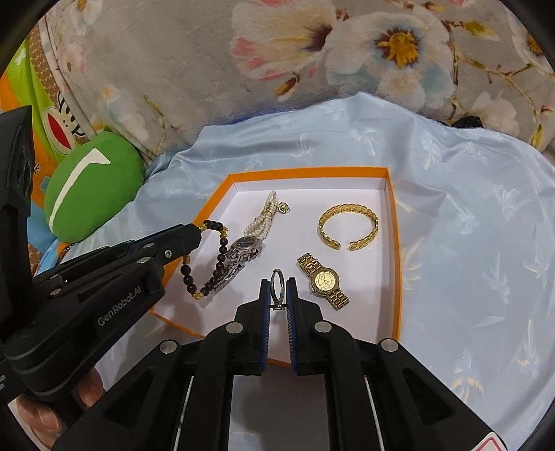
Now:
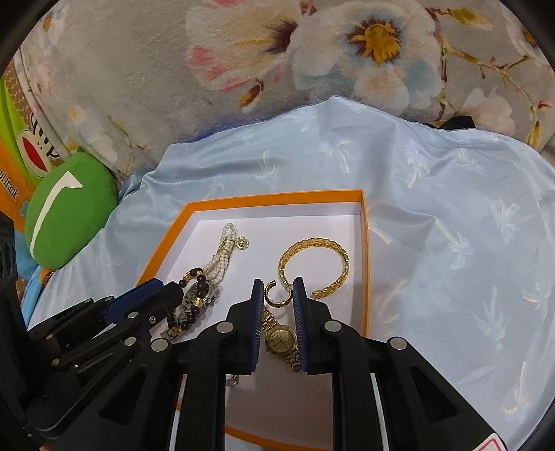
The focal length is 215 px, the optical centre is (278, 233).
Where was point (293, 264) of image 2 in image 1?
[329, 225]
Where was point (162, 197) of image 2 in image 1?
[198, 172]
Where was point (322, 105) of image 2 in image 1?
[351, 99]
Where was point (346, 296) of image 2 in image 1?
[376, 249]
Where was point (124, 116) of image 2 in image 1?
[161, 97]
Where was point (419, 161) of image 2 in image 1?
[433, 148]
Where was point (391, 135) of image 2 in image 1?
[409, 127]
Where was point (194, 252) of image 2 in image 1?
[235, 217]
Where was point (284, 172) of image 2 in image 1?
[319, 152]
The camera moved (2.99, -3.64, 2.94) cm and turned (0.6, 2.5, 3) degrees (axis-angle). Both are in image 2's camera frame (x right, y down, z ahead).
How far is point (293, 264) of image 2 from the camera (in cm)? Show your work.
Match in image 1: (329, 225)
Lens distortion: small
Corrected for the turn = (329, 225) rotated by (-0.6, -2.5, -3) degrees = (319, 225)
Shift in y = 225 - 264 = -39 px
Pixels from centre = 225 - 233 = -8 px
Depth = (focal length × move down - pixels from centre × move ahead) / shift = (215 × (-3.64) - (-8) × 2.94) / (-39) = (-782.6 - (-23.52)) / (-39) = -759.08 / (-39) = 19.5 cm
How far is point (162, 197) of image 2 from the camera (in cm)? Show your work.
Match in image 1: (198, 172)
Lens distortion: too large to triangulate
Estimated depth ≈ 32.1 cm
